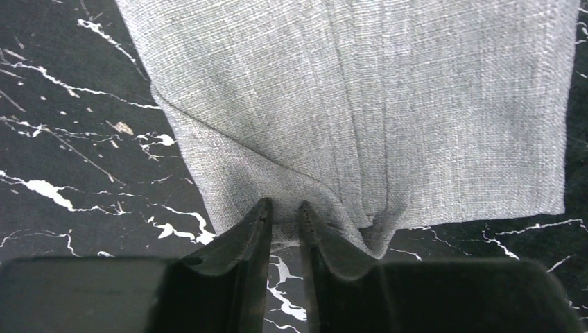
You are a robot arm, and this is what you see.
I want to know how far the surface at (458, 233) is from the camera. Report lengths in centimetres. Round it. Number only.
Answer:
15
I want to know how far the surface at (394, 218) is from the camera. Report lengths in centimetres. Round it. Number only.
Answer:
15
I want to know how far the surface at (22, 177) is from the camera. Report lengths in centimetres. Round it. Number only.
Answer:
17
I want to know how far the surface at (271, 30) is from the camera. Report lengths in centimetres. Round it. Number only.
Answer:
12
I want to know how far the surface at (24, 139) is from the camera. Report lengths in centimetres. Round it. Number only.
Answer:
16
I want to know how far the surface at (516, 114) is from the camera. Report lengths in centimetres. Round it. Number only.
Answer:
12
